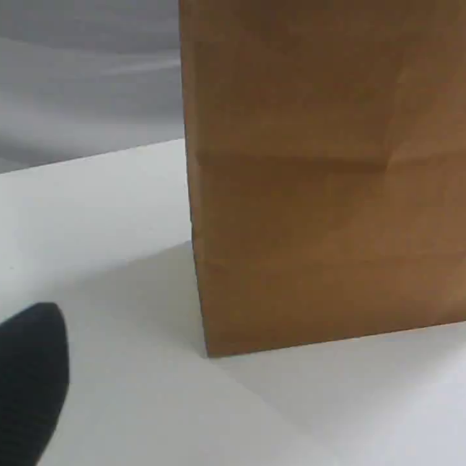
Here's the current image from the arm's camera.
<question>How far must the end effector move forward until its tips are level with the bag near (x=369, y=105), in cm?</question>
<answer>~18.0 centimetres</answer>
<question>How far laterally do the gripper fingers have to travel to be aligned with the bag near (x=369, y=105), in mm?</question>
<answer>46 millimetres right</answer>
